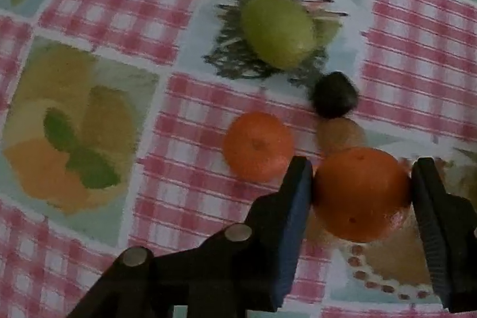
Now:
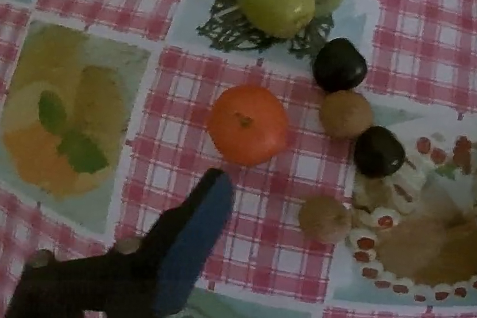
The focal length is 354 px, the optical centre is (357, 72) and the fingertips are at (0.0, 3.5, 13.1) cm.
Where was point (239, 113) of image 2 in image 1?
[252, 137]
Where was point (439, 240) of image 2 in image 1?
[420, 246]
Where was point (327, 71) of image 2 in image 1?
[327, 101]
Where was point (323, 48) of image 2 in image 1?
[321, 80]
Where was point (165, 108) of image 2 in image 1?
[174, 129]
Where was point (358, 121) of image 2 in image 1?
[353, 144]
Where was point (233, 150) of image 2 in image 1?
[245, 169]
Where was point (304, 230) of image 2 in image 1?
[307, 238]
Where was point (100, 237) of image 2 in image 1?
[112, 250]
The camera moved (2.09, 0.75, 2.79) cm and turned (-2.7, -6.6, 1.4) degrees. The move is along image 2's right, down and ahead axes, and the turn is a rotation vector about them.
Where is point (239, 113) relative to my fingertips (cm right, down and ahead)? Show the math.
Same point in image 1: (252, 137)
Lens distortion: small
Corrected for the turn = (252, 137) rotated by (2.7, 6.6, -1.4) degrees = (297, 120)
Disparity in x = 297 - 239 = 58 px
Pixels from centre = 297 - 357 = -60 px
Depth = (focal length × move right - pixels from centre × move ahead) / disparity = (354 × 2.09 - (-60) × 2.79) / 58 = (739.86 - (-167.4)) / 58 = 907.26 / 58 = 15.6 cm
Right of the camera ≈ -5.4 cm
Down from the camera ≈ 1.9 cm
From the fingertips = (right, down, depth) - fingertips = (-5.4, 1.9, 15.6) - (0.0, 3.5, 13.1) = (-5.4, -1.6, 2.5) cm
Between the fingers? no
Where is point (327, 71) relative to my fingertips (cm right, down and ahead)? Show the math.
Same point in image 1: (327, 101)
Lens distortion: small
Corrected for the turn = (327, 101) rotated by (2.7, 6.6, -1.4) degrees = (368, 84)
Disparity in x = 368 - 327 = 41 px
Pixels from centre = 368 - 357 = 11 px
Depth = (focal length × move right - pixels from centre × move ahead) / disparity = (354 × 2.09 - 11 × 2.79) / 41 = (739.86 - 30.69) / 41 = 709.17 / 41 = 17.3 cm
Right of the camera = (x - centre x) × depth / focal length = (327 - 357) × 17.3 / 354 = -1.5 cm
Down from the camera = (y - centre y) × depth / focal length = (71 - 72) × 17.3 / 354 = 0.0 cm
From the fingertips = (right, down, depth) - fingertips = (-1.5, 0.0, 17.3) - (0.0, 3.5, 13.1) = (-1.5, -3.5, 4.2) cm
Between the fingers? no
